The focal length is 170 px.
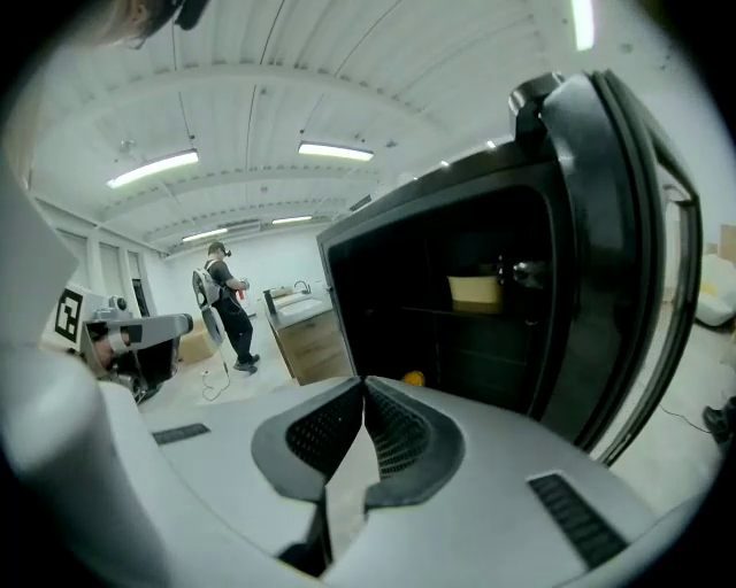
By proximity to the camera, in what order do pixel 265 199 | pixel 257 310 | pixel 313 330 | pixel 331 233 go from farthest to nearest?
pixel 257 310 → pixel 265 199 → pixel 313 330 → pixel 331 233

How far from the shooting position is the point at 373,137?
7.730ft

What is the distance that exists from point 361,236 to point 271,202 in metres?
5.165

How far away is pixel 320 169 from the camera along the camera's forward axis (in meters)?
3.091

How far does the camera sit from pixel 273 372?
183.8 cm

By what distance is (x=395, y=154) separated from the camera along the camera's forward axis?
9.969 feet

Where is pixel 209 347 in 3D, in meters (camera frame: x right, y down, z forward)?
(-3.164, 1.135, 2.674)

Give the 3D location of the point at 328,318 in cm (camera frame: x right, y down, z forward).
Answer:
(-23.8, 16.8, 102.8)

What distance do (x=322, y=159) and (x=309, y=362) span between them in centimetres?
345.3

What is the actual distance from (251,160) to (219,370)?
3.380 meters

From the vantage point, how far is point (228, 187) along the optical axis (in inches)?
102.56

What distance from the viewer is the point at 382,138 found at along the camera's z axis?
7.918 feet

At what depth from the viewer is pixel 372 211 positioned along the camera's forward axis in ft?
0.715

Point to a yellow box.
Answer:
(474, 289)

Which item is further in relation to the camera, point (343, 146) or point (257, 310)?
point (257, 310)

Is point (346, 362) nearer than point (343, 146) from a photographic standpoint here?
Yes

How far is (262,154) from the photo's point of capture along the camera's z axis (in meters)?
2.071

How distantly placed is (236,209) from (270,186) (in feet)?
4.513
